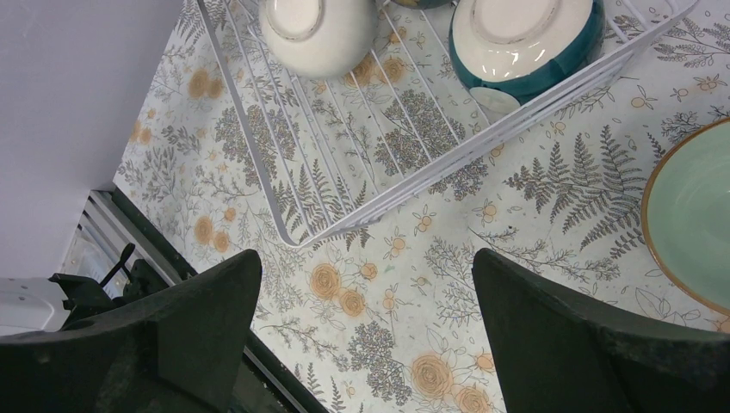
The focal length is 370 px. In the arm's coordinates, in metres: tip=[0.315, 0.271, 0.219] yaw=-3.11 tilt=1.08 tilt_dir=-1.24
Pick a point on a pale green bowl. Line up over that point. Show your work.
Pale green bowl: at (697, 216)
Where the gripper would land: (484, 256)
Gap right in the picture ≈ 0.151 m
Gap up in the picture ≈ 0.027 m
Picture right, in the arm's axes = (cos(yaw), sin(yaw)) = (cos(-3.11), sin(-3.11)) = (-1.000, -0.032)
Picture up, in the arm's axes = (-sin(yaw), cos(yaw)) = (0.032, -1.000)
Move = gap right × picture right + gap up × picture up = 0.151 × (-1.000, -0.032) + 0.027 × (0.032, -1.000) = (-0.150, -0.032) m
Target = tip + move = (0.315, 0.271) + (-0.150, -0.032) = (0.165, 0.239) m
Distance to move = √((-0.150)² + (-0.032)²) = 0.153 m
Lined up already (within 0.02 m)? 0.153 ≥ 0.02, so no
